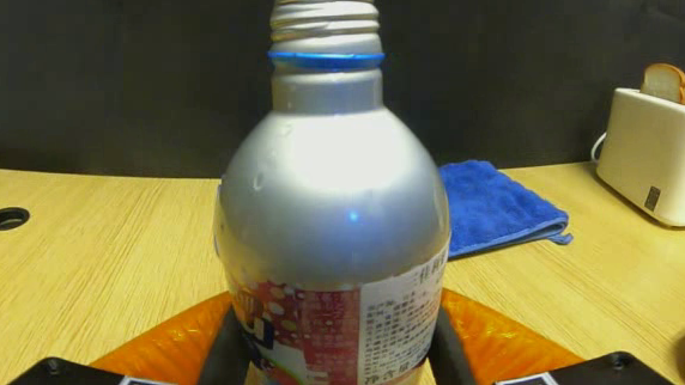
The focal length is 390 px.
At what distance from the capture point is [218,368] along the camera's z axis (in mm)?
94

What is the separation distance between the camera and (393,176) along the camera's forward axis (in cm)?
8.5

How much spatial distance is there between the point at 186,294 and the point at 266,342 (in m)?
0.165

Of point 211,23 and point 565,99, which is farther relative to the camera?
point 565,99

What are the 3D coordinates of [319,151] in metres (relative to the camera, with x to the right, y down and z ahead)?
(-0.005, -0.010, 0.083)

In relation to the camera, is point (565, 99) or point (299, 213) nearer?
point (299, 213)

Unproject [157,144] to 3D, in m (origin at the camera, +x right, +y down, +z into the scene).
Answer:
(-0.173, -0.046, 0.325)

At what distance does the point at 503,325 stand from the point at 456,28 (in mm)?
291

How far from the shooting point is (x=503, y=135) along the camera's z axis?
0.397 m

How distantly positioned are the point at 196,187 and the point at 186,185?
0.011m

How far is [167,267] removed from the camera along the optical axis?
0.863 ft

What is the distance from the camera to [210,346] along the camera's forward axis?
0.337ft

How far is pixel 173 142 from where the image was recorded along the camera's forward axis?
0.328 m

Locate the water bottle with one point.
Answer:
(332, 227)

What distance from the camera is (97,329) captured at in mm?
192

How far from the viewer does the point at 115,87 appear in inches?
11.05

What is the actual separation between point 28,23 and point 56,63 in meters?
0.056
